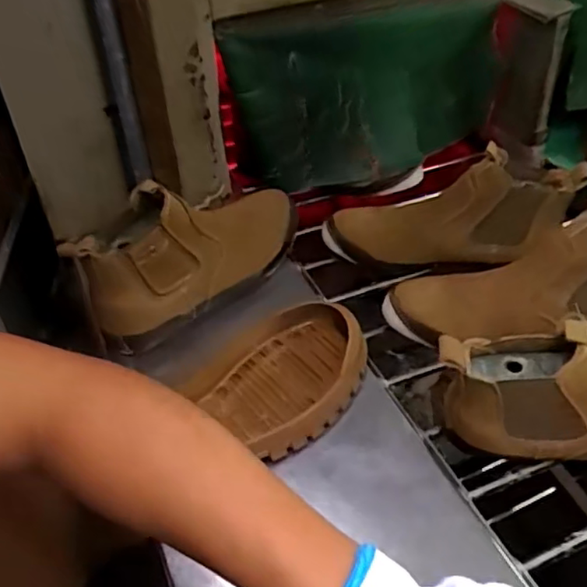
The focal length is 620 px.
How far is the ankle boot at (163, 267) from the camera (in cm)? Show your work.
Opposite edges: (86, 315), (289, 197)
True size ~ 25.0 cm
Size in pixels = sqrt((289 - 86)**2 + (315 - 197)**2) = 235 px
Distance from the camera = focal length * true size / size in pixels = 620 * 25.0 / 235 = 66.0 cm
